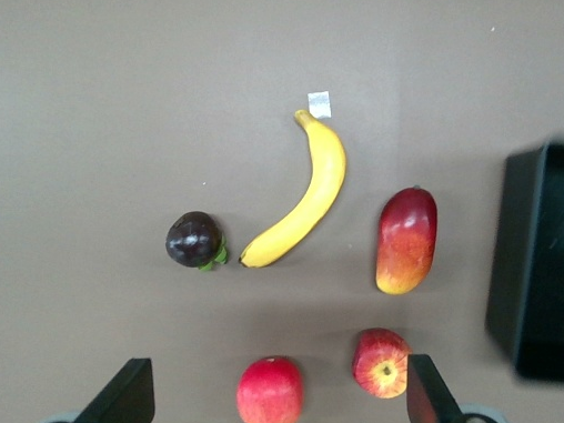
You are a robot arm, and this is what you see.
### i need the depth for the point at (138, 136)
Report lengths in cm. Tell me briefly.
The distance between the lens and the point at (138, 136) is 51.6 centimetres.

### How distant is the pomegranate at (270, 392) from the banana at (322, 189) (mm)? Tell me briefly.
Taking depth into account, the banana at (322, 189) and the pomegranate at (270, 392) are 228 millimetres apart.

